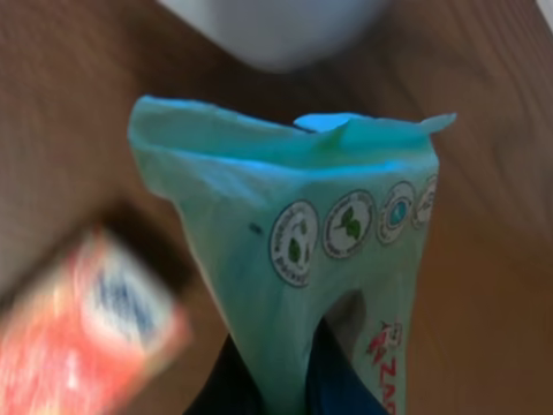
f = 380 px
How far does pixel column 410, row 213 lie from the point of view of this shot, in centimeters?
Estimated at 9.2 centimeters.
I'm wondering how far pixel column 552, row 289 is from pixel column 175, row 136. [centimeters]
Approximately 45.5 centimeters.
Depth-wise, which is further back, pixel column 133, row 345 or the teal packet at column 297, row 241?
Pixel column 133, row 345.
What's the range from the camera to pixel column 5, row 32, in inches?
Pixel column 5, row 32 sits about 5.1 inches away.
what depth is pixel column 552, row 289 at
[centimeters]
Approximately 39.0 centimeters.
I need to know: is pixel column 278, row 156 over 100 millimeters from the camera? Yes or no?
no
